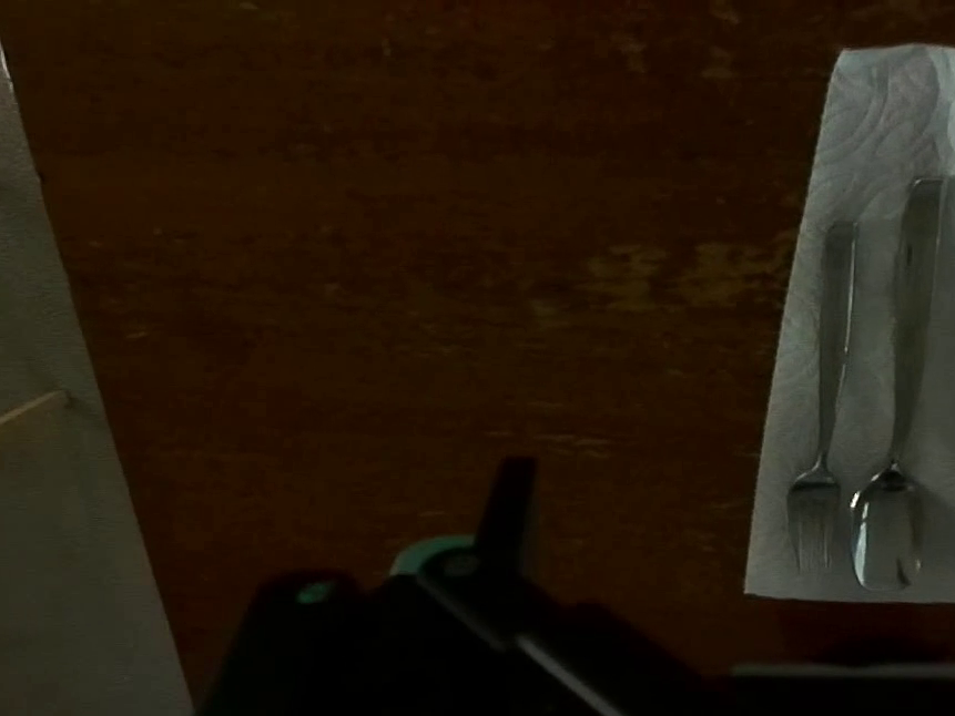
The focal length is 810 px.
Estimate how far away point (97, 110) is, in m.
0.335
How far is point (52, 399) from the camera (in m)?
1.329
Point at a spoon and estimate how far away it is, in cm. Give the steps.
Pixel: (887, 502)
Opposite edges: (882, 589), (908, 198)
Span in the image = √((908 − 882)² + (589 − 198)²) = 392 px
Physical span ≈ 19.0 cm
Depth = focal length × physical span / span in the image = 810 × 19.0 / 392 = 39.3 cm
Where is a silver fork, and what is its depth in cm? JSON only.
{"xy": [813, 497], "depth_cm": 41.1}
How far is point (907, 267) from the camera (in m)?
0.354
